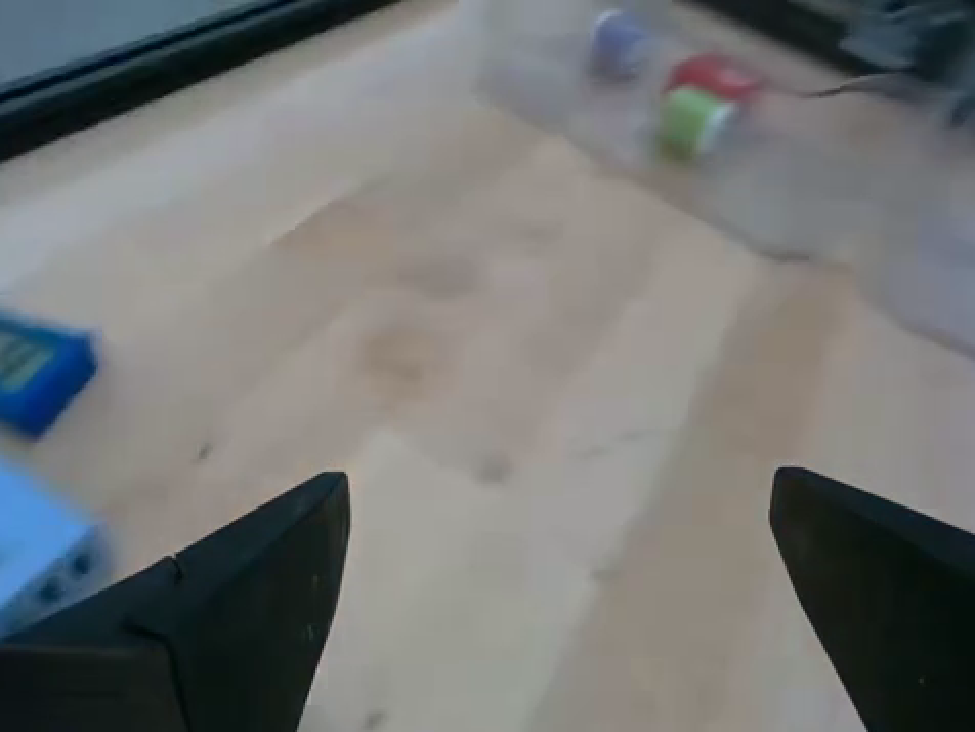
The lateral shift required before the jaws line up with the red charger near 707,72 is 0.125 metres to the right.
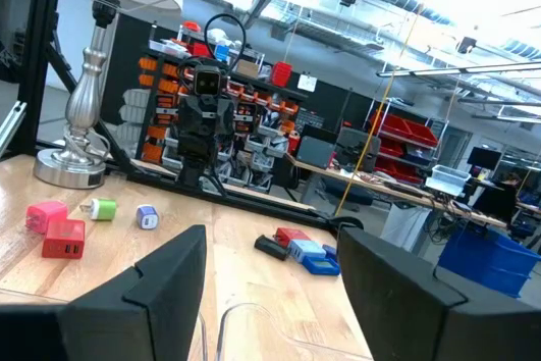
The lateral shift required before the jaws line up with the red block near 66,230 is 0.220 metres to the left.
